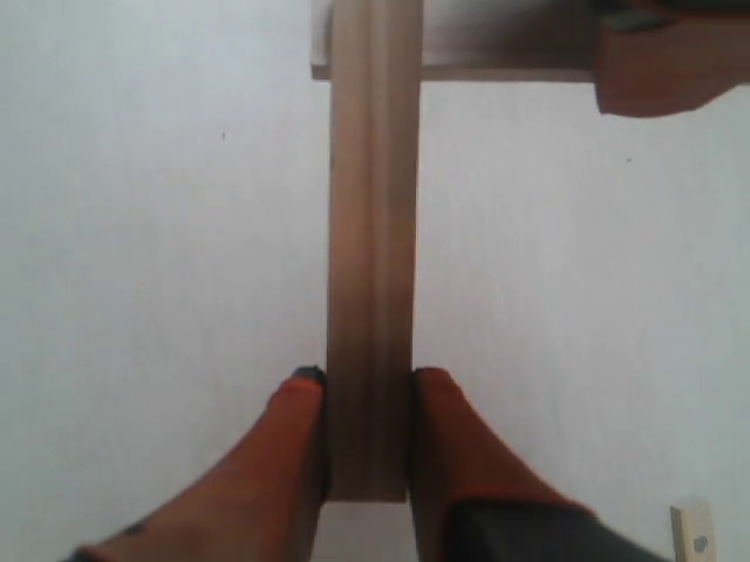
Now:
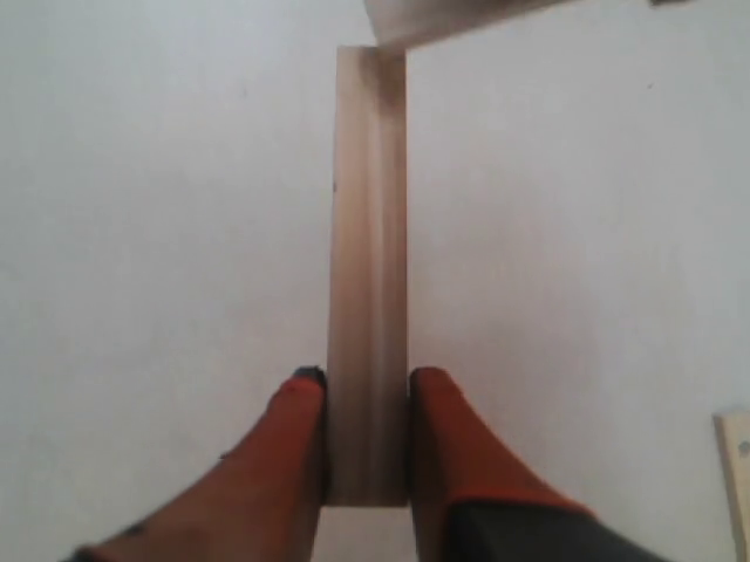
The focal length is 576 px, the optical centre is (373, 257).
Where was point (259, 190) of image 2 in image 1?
[230, 244]
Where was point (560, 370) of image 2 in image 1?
[527, 451]
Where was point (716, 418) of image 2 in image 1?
[673, 509]
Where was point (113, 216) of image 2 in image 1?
[66, 261]
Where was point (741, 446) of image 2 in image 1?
[696, 540]
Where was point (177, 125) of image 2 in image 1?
[148, 170]
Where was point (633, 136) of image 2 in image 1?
[608, 216]
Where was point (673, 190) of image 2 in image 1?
[644, 272]
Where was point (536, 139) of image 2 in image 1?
[515, 212]
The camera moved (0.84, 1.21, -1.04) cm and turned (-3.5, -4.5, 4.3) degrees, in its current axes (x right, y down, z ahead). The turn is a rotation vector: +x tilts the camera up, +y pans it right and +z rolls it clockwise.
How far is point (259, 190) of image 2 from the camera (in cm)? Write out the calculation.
Match in image 1: (230, 244)
Lens distortion: small
Without the rotation = (230, 244) rotated by (3.5, 4.5, -4.3) degrees = (275, 218)
Shift in y = 218 - 190 = 28 px
Pixels from centre = 218 - 257 = -39 px
Depth = (focal length * move down - pixels from centre * move ahead) / shift = (576 * 1.21 - (-39) * (-1.04)) / 28 = (696.96 - 40.56) / 28 = 656.4 / 28 = 23.4 cm
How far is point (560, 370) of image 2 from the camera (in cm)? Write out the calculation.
Match in image 1: (527, 451)
Lens distortion: small
Without the rotation = (527, 451) rotated by (3.5, 4.5, -4.3) degrees = (586, 403)
Shift in y = 403 - 370 = 33 px
Pixels from centre = 403 - 257 = 146 px
Depth = (focal length * move down - pixels from centre * move ahead) / shift = (576 * 1.21 - 146 * (-1.04)) / 33 = (696.96 - (-151.84)) / 33 = 848.8 / 33 = 25.7 cm
